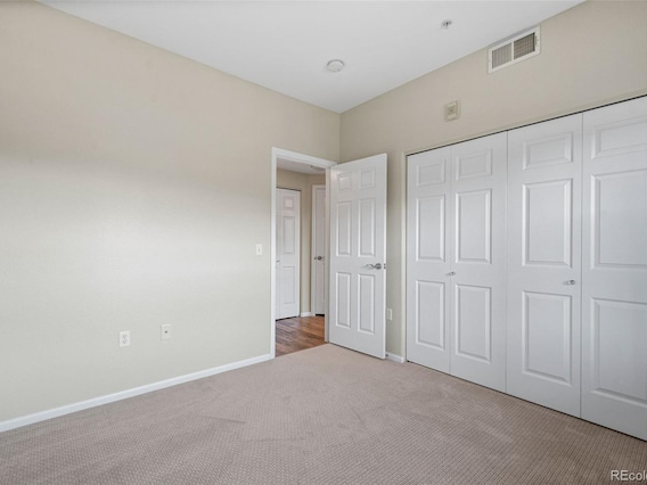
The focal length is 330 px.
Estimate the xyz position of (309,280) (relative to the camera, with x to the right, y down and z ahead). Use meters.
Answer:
(-0.24, 0.63, 5.47)

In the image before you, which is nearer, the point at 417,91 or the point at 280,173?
the point at 417,91

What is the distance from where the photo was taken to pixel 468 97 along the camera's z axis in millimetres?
2768

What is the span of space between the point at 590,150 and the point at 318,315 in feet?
13.6

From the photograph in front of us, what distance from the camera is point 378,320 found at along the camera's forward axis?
3.35 metres

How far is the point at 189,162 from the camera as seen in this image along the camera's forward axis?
278 centimetres

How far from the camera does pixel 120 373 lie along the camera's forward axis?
244cm

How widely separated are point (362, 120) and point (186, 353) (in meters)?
2.95

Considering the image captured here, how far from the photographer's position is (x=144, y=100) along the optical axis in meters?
2.55

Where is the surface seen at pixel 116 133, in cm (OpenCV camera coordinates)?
(-153, -80, 242)

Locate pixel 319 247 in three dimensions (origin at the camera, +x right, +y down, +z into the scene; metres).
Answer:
(-0.07, 0.09, 5.48)

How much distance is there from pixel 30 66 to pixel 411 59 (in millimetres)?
2764

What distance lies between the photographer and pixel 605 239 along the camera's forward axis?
2.08m

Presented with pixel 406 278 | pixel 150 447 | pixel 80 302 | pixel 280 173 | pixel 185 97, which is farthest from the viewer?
pixel 280 173

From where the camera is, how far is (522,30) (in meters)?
2.43

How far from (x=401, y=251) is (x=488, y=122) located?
133cm

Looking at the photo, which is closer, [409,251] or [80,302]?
[80,302]

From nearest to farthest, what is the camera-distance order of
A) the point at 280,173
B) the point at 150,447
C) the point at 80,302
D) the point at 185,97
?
the point at 150,447 → the point at 80,302 → the point at 185,97 → the point at 280,173

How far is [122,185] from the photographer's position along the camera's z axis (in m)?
2.44

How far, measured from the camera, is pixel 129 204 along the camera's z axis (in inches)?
97.3

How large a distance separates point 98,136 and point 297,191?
10.7 feet

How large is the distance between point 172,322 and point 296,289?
9.12ft

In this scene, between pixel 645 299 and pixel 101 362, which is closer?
pixel 645 299
